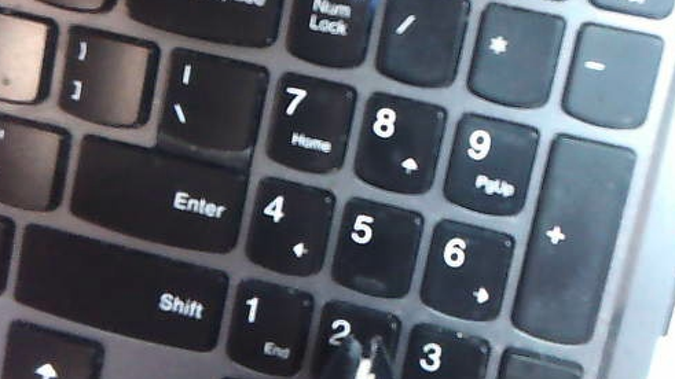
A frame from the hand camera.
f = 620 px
Figure out the distance from the fingertips to the keypad.
25 millimeters.
